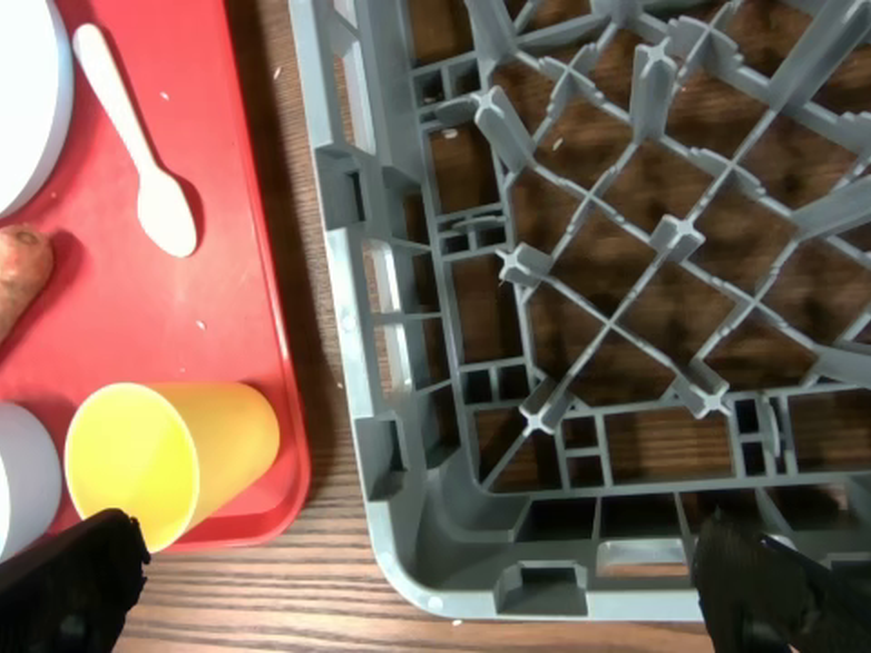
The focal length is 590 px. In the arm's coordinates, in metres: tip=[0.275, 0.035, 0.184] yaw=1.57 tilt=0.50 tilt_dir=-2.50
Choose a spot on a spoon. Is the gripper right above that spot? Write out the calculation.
Spoon: pixel (164, 211)
Where the gripper would land: (540, 393)
Error right in the image ≈ -0.219 m
Error up in the image ≈ 0.093 m
Image right, in the arm's axes = (cos(yaw), sin(yaw)) = (cos(1.57), sin(1.57)) = (0.001, 1.000)
Image up, in the arm's axes = (-sin(yaw), cos(yaw)) = (-1.000, 0.001)
Move = error right · image right + error up · image up = -0.219 · (0.001, 1.000) + 0.093 · (-1.000, 0.001) = (-0.093, -0.219) m
Target = tip + move = (0.275, 0.035) + (-0.093, -0.219) = (0.182, -0.184) m
Length of the move = √((-0.093)² + (-0.219)²) = 0.238 m
Lined up (within 0.02 m)? 0.238 ≥ 0.02, so no
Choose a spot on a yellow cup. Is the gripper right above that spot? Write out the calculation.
Yellow cup: pixel (133, 452)
Where the gripper would land: (540, 393)
Error right in the image ≈ -0.196 m
Error up in the image ≈ -0.036 m
Image right, in the arm's axes = (cos(yaw), sin(yaw)) = (cos(1.57), sin(1.57)) = (0.001, 1.000)
Image up, in the arm's axes = (-sin(yaw), cos(yaw)) = (-1.000, 0.001)
Move = error right · image right + error up · image up = -0.196 · (0.001, 1.000) + (-0.036) · (-1.000, 0.001) = (0.036, -0.196) m
Target = tip + move = (0.275, 0.035) + (0.036, -0.196) = (0.311, -0.161) m
Length of the move = √(0.036² + (-0.196)²) = 0.199 m
Lined up (within 0.02 m)? 0.199 ≥ 0.02, so no
